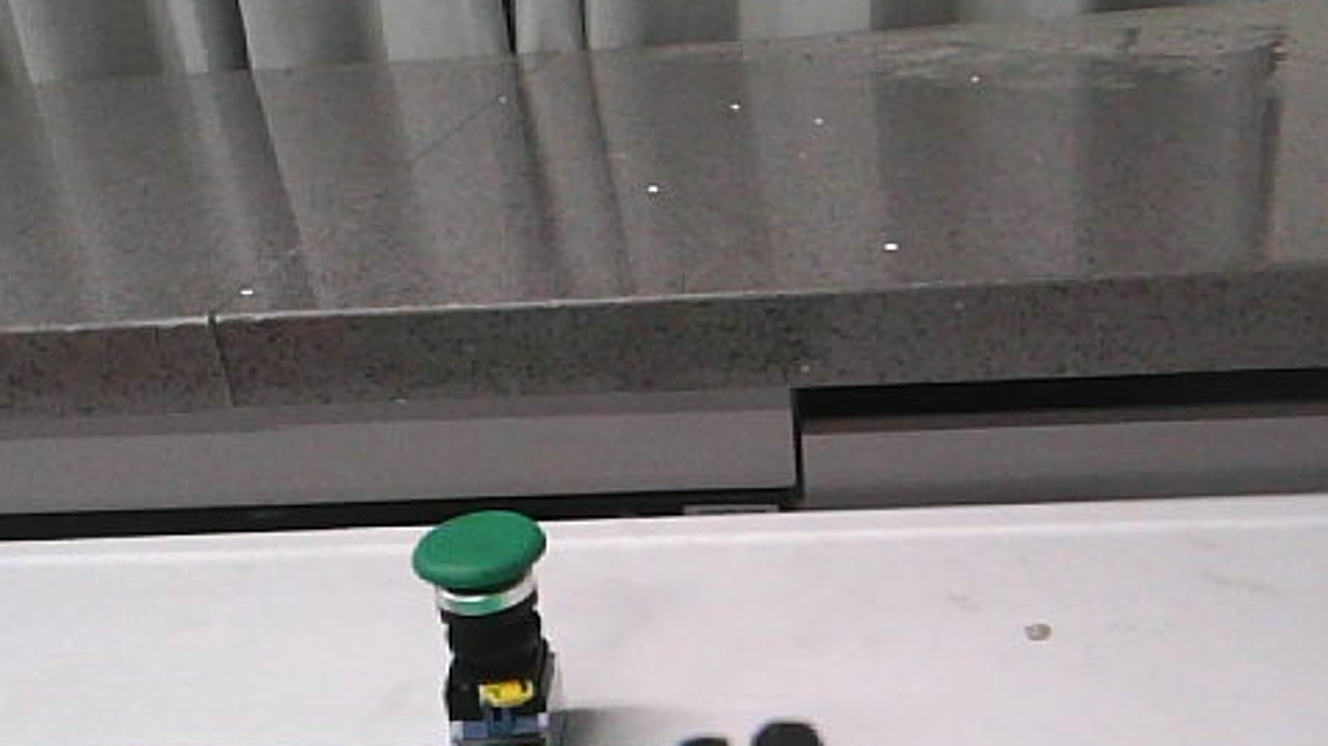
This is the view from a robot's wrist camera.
Question: Teleop here, how wide is the green button at [481, 550] so I can set the jaws?
Answer: about 1.4 inches

Question: please estimate depth for the green button at [481, 550]
Answer: about 15.4 inches

